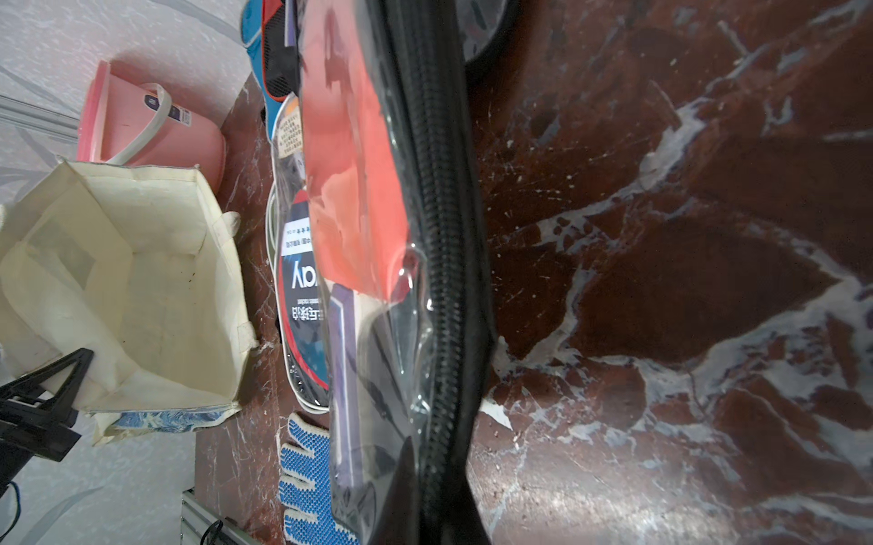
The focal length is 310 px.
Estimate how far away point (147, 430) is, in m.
0.507
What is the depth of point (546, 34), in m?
0.189
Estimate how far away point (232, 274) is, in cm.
47.8
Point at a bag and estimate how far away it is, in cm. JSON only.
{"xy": [141, 248], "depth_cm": 52.4}
